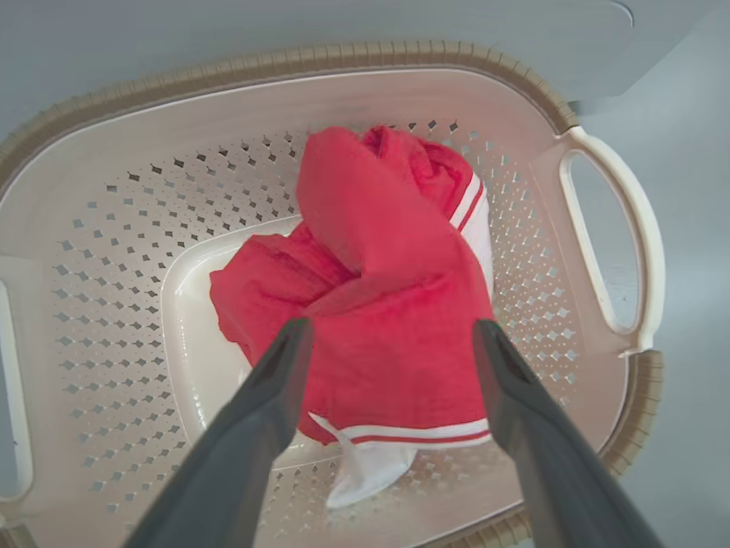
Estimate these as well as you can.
<question>From the camera, how far is the clothes @ (376, 253)?</question>
<answer>The clothes @ (376, 253) lies at roughly 0.153 m from the camera.</answer>
<question>distance camera the surface at (62, 80)</question>
<answer>The surface at (62, 80) has a depth from the camera of 0.186 m.</answer>
<question>From where this photo was taken, how far away is the surface at (26, 34)?</question>
<answer>The z-distance from the camera to the surface at (26, 34) is 0.159 m.</answer>
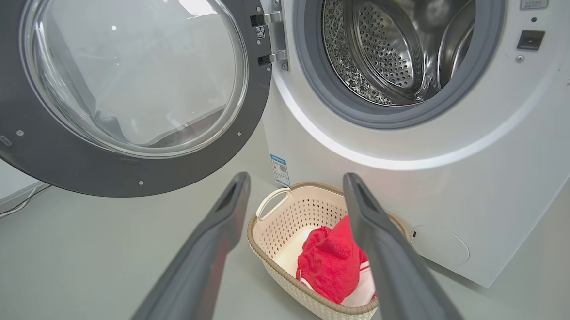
<question>From the camera, how far is the clothes @ (331, 265)?</question>
<answer>The clothes @ (331, 265) lies at roughly 0.409 m from the camera.</answer>
<question>distance camera the surface at (479, 81)</question>
<answer>The surface at (479, 81) has a depth from the camera of 0.295 m.</answer>
<question>From where this photo was taken, how far away is the surface at (517, 207)?</question>
<answer>The z-distance from the camera to the surface at (517, 207) is 0.322 m.</answer>
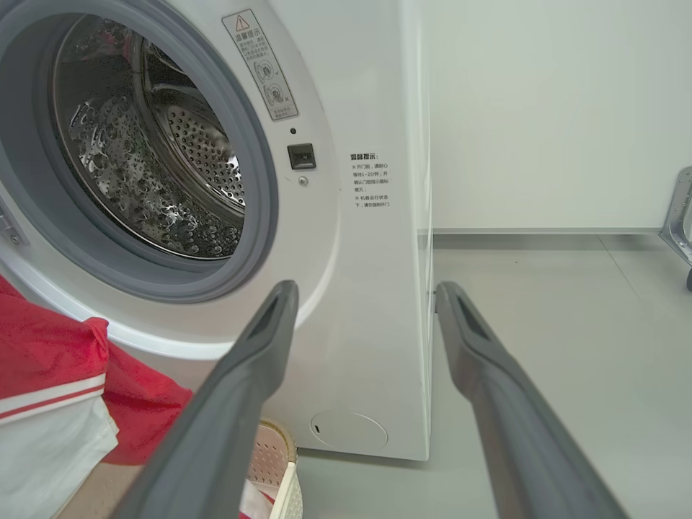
<question>From the camera, how far is the surface at (189, 142)?</question>
<answer>The surface at (189, 142) lies at roughly 0.674 m from the camera.</answer>
<question>distance camera the surface at (675, 290)</question>
<answer>The surface at (675, 290) has a depth from the camera of 0.719 m.</answer>
<question>From where this photo was taken, how far away is the surface at (210, 195)?</question>
<answer>The z-distance from the camera to the surface at (210, 195) is 0.711 m.</answer>
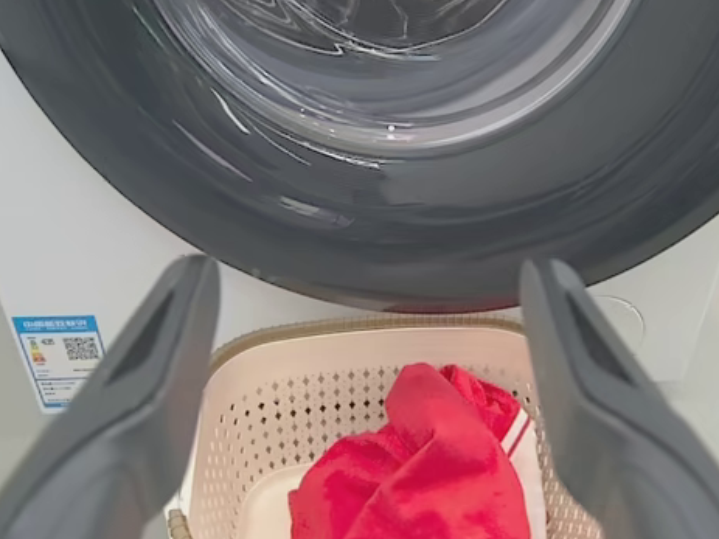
<question>From the camera, how far is the surface at (527, 44)?</question>
<answer>The surface at (527, 44) lies at roughly 0.467 m from the camera.</answer>
<question>distance camera the surface at (107, 56)</question>
<answer>The surface at (107, 56) has a depth from the camera of 0.448 m.</answer>
<question>From where this photo was taken, how far away is the surface at (277, 84)?</question>
<answer>The z-distance from the camera to the surface at (277, 84) is 0.497 m.</answer>
